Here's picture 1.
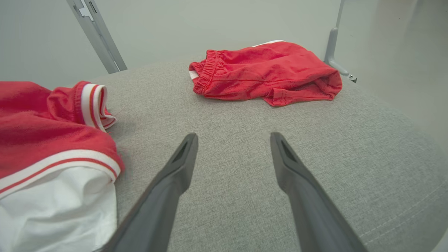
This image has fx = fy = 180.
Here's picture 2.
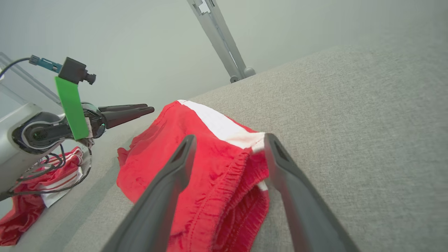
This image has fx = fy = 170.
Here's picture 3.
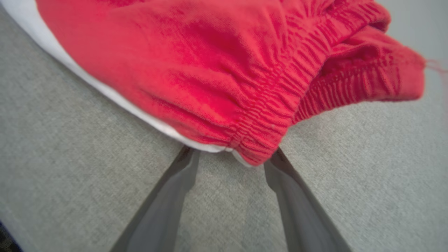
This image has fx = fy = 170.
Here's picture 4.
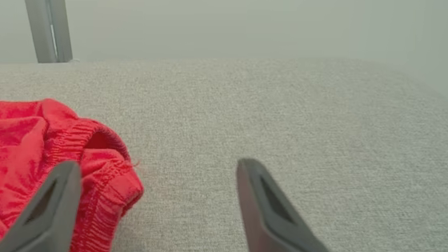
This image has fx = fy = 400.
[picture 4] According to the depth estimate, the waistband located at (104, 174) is one hundred seventy-six millimetres from the camera.
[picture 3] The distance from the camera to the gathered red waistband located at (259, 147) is seventy-seven millimetres.
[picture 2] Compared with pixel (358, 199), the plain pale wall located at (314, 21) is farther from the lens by three hundred thirty-eight millimetres.
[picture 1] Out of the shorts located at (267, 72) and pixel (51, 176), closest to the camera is pixel (51, 176).
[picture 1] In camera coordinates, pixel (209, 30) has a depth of six hundred eighty-five millimetres.
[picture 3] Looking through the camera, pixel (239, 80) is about seventy-eight millimetres away.
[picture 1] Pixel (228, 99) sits two hundred sixty-one millimetres from the camera.
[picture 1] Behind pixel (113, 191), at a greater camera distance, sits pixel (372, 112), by fifty-one millimetres.
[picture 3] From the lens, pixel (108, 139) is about ninety-five millimetres away.
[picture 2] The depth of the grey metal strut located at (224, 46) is five hundred fifty-one millimetres.
